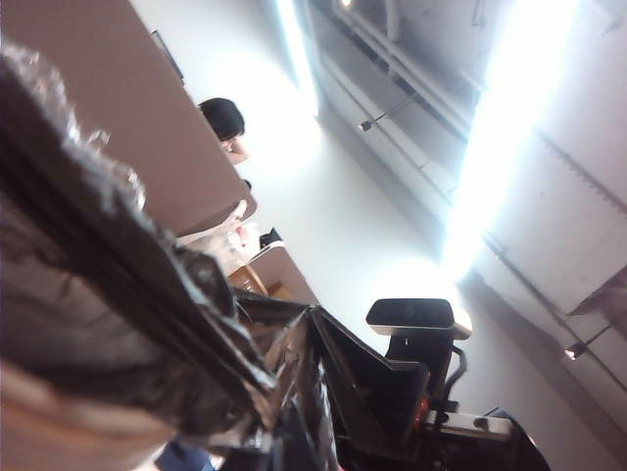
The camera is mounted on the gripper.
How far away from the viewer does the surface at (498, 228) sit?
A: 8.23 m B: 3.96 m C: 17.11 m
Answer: B
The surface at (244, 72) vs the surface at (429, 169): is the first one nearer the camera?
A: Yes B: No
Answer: B
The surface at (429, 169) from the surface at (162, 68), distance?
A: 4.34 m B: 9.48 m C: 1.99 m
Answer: A
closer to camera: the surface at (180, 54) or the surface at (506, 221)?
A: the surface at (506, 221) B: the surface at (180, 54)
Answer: A
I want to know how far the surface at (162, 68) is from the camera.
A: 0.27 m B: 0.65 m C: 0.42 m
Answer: B
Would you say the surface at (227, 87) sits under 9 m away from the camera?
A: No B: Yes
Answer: B
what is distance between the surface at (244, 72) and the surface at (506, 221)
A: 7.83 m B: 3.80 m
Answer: B
